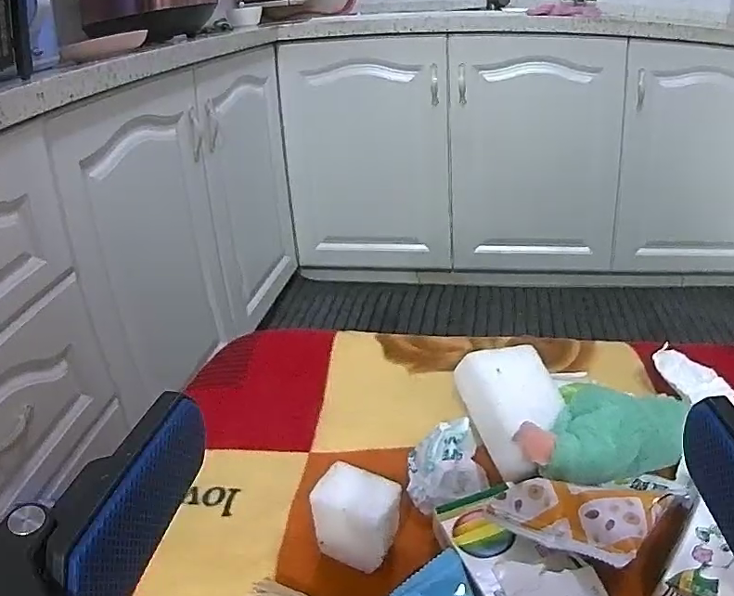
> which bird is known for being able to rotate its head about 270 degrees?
An owl
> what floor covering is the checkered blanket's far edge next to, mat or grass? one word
Mat
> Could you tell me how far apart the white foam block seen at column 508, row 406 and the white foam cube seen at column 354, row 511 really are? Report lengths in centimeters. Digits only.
12
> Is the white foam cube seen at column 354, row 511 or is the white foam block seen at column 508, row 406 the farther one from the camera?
white foam block
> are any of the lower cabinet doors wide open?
No, all closed
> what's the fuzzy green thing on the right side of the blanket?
A plush toy
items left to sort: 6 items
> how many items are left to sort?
There are 6 items left to sort.
